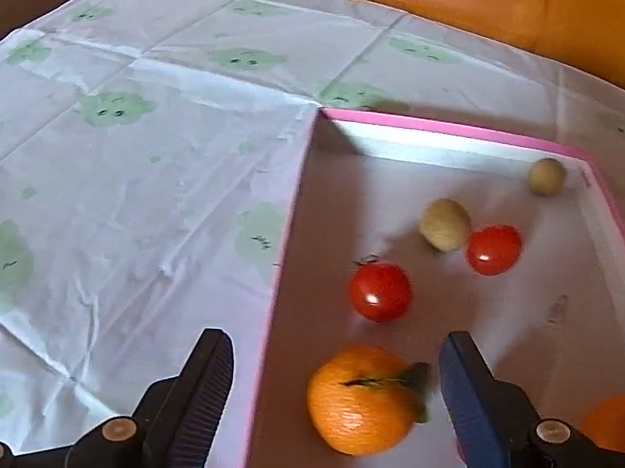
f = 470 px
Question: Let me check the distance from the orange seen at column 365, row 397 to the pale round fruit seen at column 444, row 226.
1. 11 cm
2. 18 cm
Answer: 1

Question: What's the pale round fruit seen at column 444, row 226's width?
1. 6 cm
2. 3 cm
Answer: 2

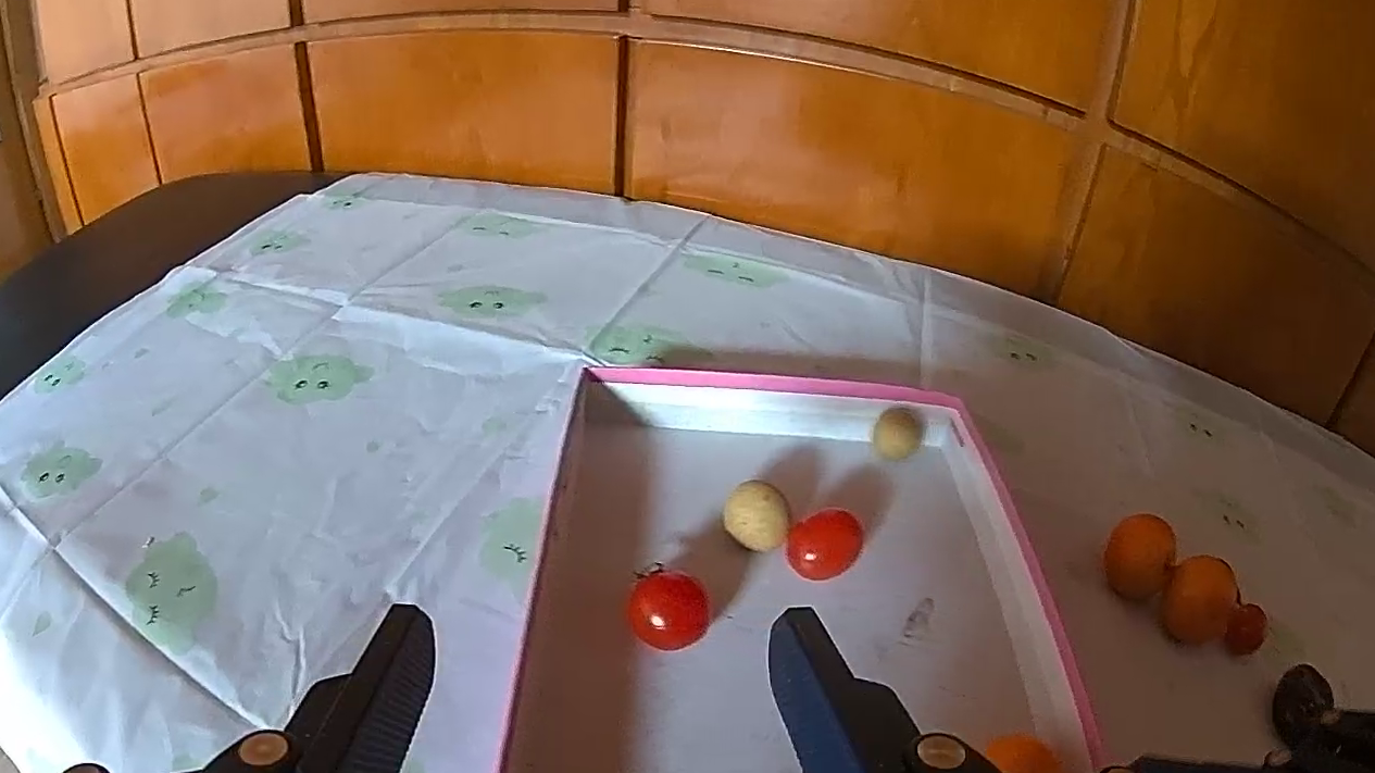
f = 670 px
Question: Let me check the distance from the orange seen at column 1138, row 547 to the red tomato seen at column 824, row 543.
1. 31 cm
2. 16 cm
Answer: 2

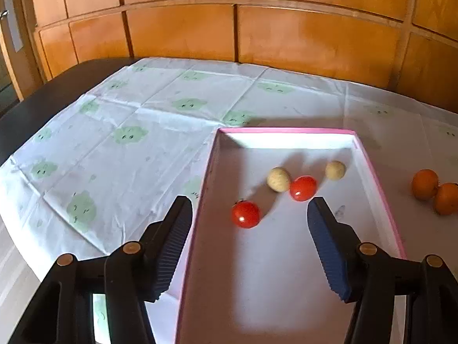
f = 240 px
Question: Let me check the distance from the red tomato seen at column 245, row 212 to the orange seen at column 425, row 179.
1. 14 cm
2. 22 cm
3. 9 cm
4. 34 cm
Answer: 2

